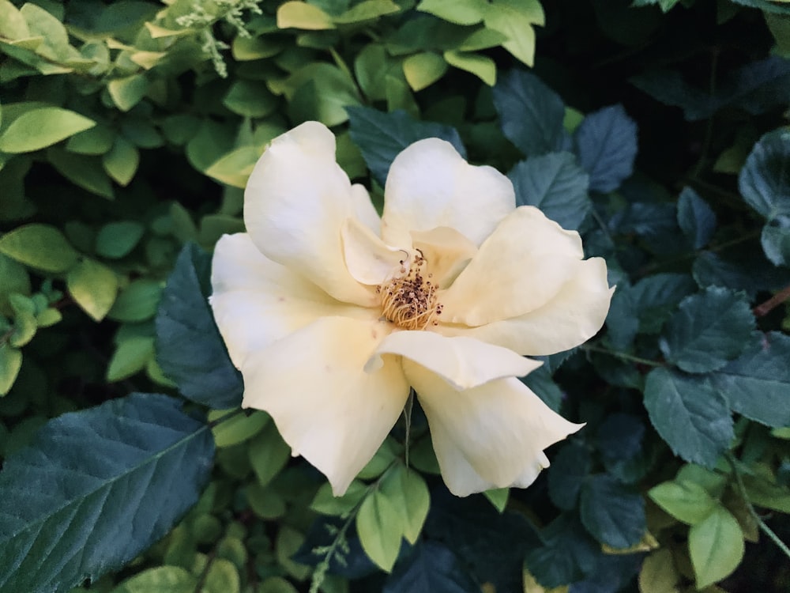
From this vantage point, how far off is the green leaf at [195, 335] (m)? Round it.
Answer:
0.20m
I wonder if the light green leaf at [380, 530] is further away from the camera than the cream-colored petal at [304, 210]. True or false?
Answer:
True
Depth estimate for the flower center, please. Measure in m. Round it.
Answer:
0.18m
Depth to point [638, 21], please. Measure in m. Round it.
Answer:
0.23m
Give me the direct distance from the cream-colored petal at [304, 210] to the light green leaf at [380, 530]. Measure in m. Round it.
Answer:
0.10m
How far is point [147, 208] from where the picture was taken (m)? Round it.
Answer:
0.25m
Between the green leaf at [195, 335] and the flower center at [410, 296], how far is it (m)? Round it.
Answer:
0.06m
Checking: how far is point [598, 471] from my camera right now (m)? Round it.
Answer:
0.24m
